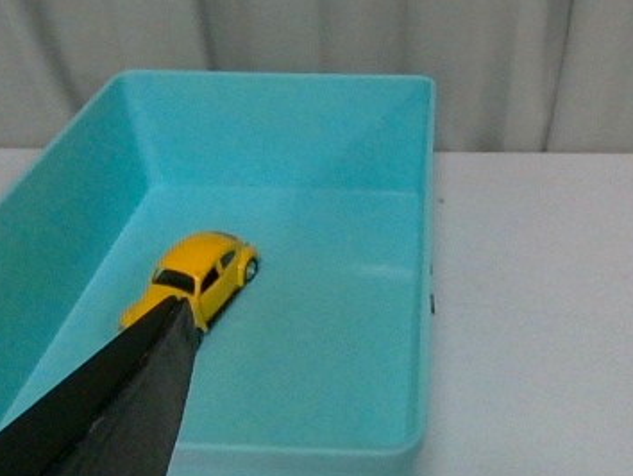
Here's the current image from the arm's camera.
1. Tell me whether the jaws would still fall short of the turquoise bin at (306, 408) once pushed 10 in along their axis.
no
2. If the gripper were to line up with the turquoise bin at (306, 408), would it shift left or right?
left
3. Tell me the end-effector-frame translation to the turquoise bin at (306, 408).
left by 2.4 in, down by 9.7 in, forward by 7.4 in
